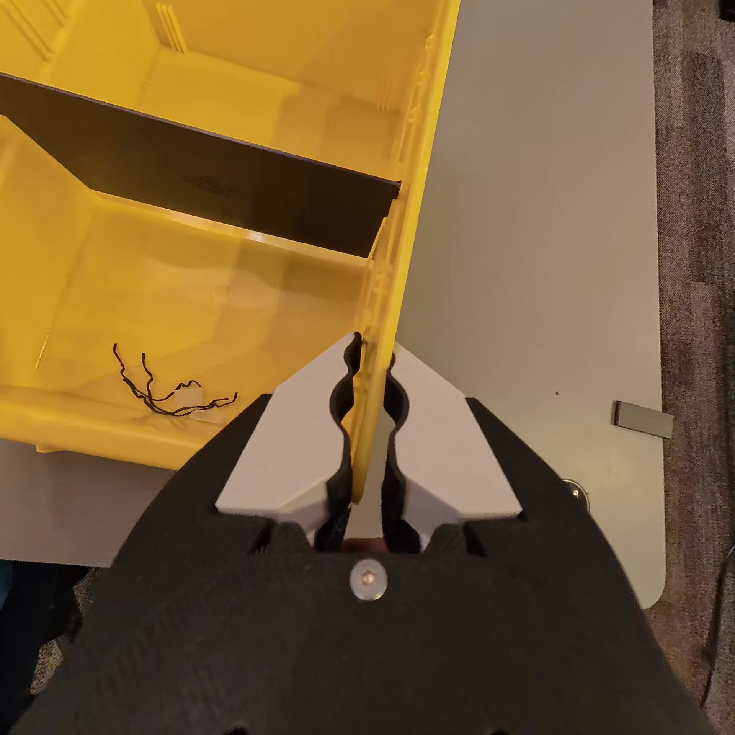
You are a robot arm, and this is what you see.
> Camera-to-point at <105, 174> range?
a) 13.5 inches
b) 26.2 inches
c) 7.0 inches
c) 7.0 inches
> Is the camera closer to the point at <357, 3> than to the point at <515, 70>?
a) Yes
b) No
a) Yes
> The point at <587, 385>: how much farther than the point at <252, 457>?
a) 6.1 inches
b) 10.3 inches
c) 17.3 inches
a) 6.1 inches
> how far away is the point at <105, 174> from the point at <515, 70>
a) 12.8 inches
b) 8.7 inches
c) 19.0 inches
a) 12.8 inches
